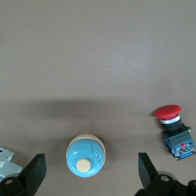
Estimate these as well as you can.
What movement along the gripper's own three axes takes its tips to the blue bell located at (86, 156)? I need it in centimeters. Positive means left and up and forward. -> (1.1, -3.1, 6.1)
